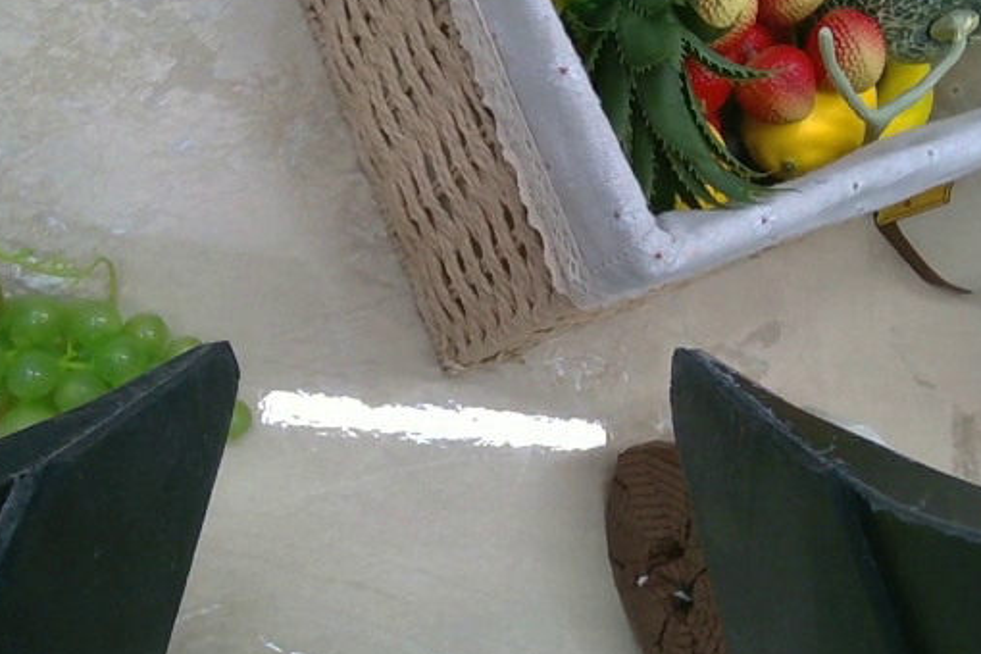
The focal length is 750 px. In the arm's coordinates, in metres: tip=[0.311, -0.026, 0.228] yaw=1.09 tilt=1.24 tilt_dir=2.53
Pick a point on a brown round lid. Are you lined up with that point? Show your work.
Brown round lid: at (662, 570)
Where the gripper would land if lowered straight down: (297, 455)
Error right in the picture ≈ 0.157 m
Error up in the picture ≈ -0.048 m
Picture right, in the arm's axes = (cos(yaw), sin(yaw)) = (cos(1.09), sin(1.09)) = (0.462, 0.887)
Picture up, in the arm's axes = (-sin(yaw), cos(yaw)) = (-0.887, 0.462)
Move = error right × picture right + error up × picture up = 0.157 × (0.462, 0.887) + (-0.048) × (-0.887, 0.462) = (0.115, 0.117) m
Goal = tip + move = (0.311, -0.026) + (0.115, 0.117) = (0.426, 0.091) m
Distance to move = √(0.115² + 0.117²) = 0.164 m
Lined up (within 0.02 m)? 0.164 ≥ 0.02, so no
